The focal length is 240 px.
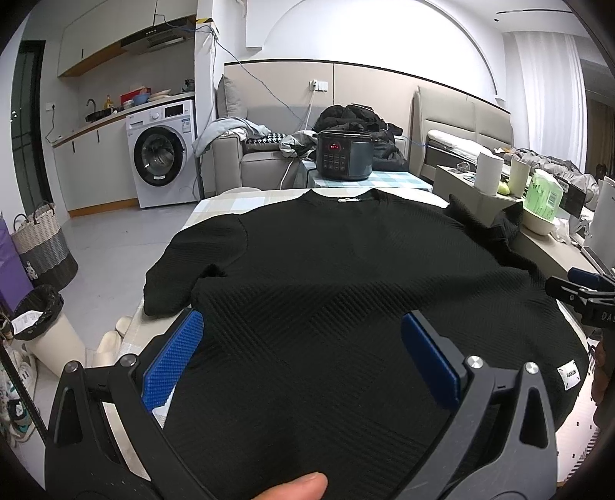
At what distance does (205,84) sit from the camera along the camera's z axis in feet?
5.240

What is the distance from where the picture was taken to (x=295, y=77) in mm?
2333

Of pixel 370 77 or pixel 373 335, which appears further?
pixel 370 77

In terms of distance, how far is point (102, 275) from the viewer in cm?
127.3

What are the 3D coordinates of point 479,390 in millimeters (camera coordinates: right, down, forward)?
(58, 47, 49)

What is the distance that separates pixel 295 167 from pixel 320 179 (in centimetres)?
62.0

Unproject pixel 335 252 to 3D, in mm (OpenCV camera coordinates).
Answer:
(69, 16, 462)

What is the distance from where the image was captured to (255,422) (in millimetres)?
197

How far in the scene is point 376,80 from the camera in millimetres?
2411

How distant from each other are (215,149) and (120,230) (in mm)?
1256

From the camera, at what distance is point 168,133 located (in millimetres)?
1687

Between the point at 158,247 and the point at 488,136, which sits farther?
the point at 488,136

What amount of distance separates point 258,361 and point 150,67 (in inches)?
129.16

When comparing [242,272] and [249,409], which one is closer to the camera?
[249,409]

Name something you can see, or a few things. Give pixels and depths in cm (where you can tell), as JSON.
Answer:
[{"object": "dark electric cooker", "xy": [343, 159], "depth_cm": 107.3}, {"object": "bin", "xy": [42, 327]}, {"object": "basket", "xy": [42, 246]}]

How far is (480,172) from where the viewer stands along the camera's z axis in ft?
2.324

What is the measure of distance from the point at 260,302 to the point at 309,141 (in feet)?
5.324

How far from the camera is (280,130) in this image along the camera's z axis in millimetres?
2422
